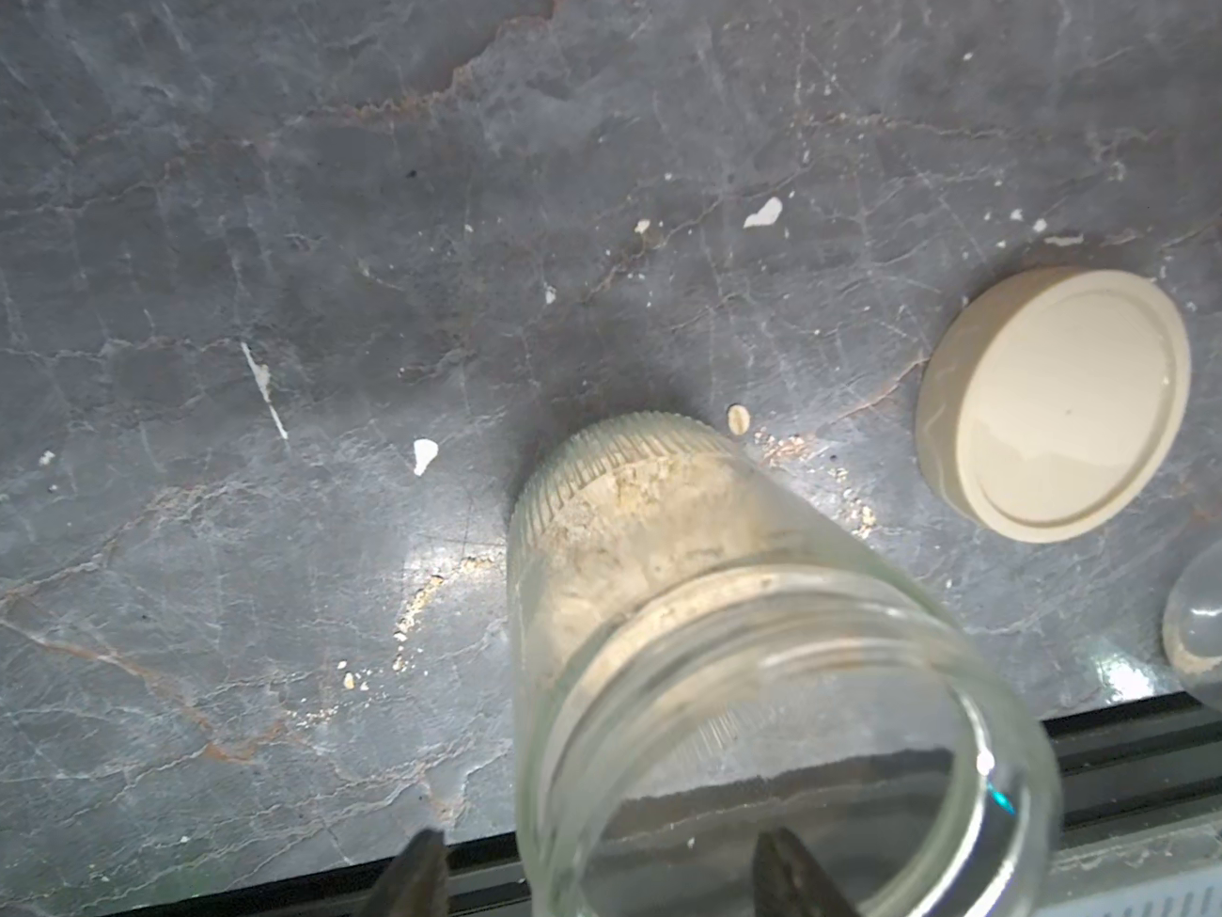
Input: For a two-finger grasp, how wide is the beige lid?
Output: roughly 0.082 m
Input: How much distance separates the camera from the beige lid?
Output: roughly 0.190 m
